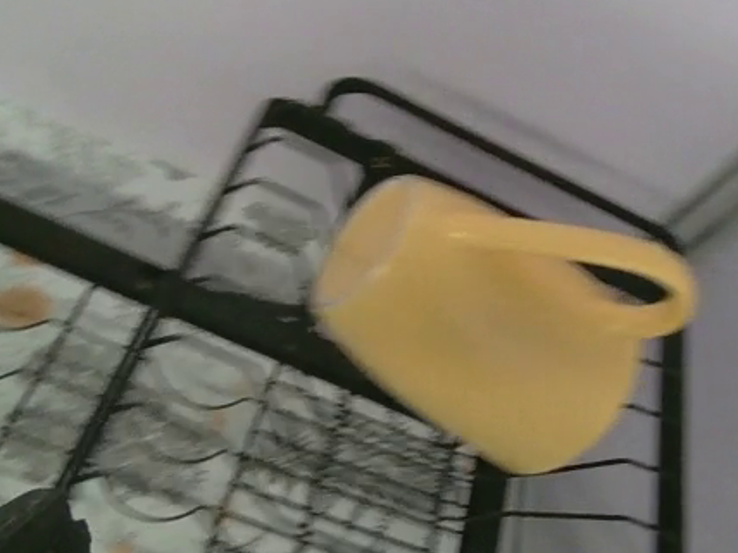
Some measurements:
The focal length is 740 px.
### For the handle to come early in a sideways sweep across the picture, which side should the sweep start on, right or left?
(A) right
(B) left
(A) right

### If the photo were flipped vertically, which side would the handle be on, left or right?
(A) right
(B) left
(A) right

